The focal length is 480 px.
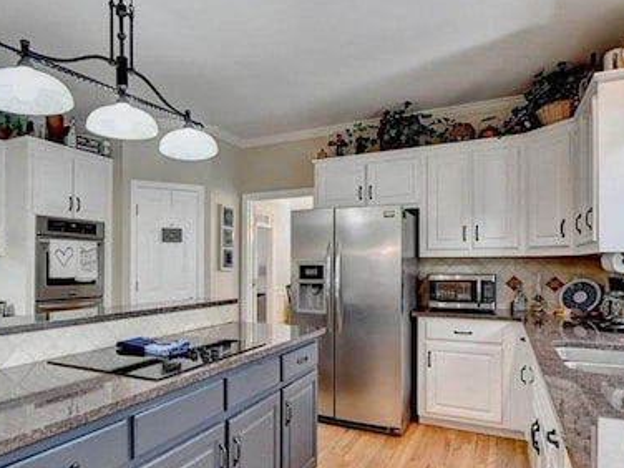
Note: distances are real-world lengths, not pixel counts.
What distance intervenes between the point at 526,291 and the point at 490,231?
1.99ft

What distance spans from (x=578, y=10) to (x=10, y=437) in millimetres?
3311

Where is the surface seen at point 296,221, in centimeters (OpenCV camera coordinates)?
(-15, -10, 405)

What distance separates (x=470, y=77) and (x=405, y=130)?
2.15 ft

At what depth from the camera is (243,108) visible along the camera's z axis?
427 centimetres

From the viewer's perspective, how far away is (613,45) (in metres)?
3.38

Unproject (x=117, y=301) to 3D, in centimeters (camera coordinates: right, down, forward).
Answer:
(-184, 63, 427)

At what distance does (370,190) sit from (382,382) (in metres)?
1.62

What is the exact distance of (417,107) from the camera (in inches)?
174

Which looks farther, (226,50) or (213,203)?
(213,203)

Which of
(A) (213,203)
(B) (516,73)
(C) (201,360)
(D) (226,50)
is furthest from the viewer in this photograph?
(A) (213,203)

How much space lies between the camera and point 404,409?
12.2 feet

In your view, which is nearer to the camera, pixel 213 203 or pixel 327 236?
pixel 327 236

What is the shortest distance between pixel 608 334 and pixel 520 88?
2.11 m

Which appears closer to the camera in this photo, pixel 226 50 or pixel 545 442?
pixel 545 442

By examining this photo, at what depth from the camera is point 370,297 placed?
378 cm

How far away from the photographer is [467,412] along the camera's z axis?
373 cm

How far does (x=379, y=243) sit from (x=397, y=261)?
195 millimetres

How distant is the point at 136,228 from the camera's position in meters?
4.33

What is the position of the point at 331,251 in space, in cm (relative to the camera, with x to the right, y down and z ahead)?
(13, 15, 390)

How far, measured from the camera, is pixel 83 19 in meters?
2.64

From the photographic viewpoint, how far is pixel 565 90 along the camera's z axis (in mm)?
3629

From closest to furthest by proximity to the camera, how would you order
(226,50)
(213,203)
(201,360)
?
1. (201,360)
2. (226,50)
3. (213,203)
